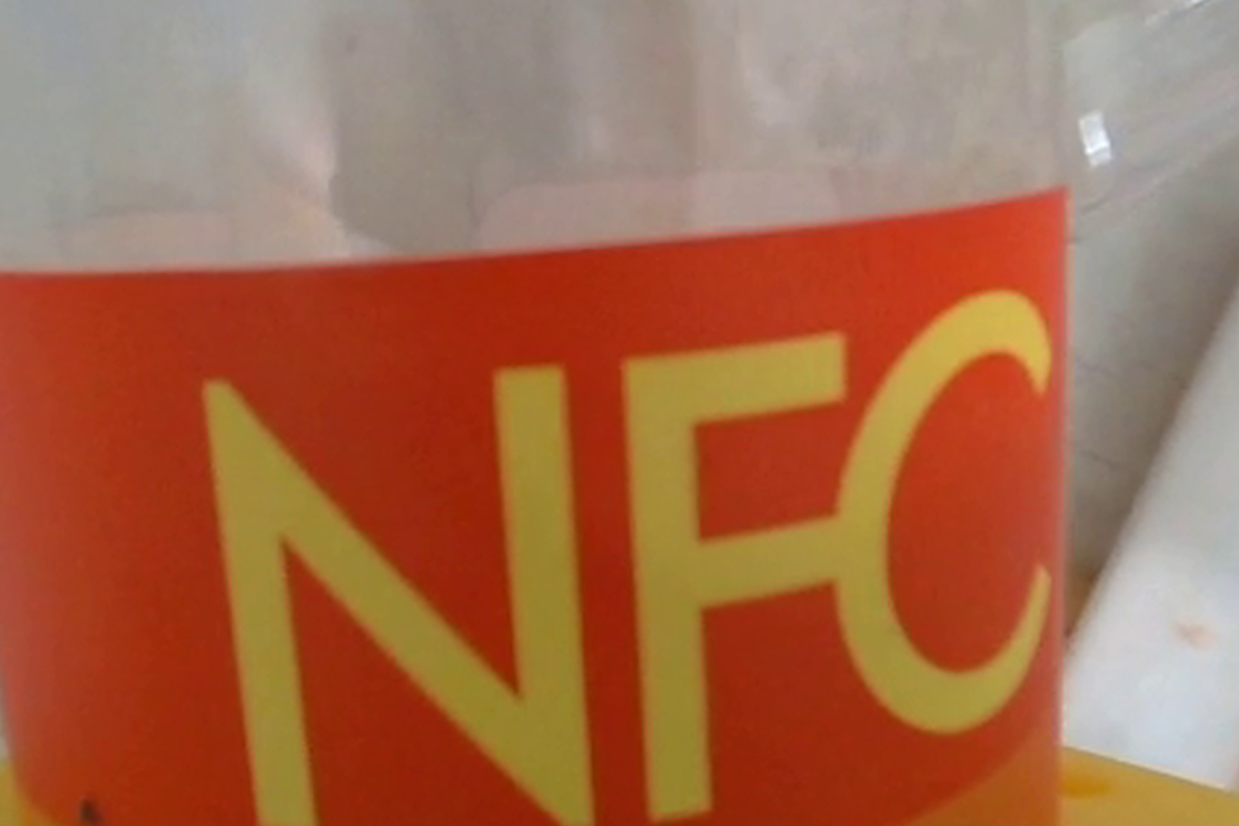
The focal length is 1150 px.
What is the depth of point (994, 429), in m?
0.054
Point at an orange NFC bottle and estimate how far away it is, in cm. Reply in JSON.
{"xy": [411, 505], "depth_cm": 4.6}
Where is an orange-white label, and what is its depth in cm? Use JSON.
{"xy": [475, 613], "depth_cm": 4.7}
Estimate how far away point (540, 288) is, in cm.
4.6
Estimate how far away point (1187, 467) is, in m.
0.132
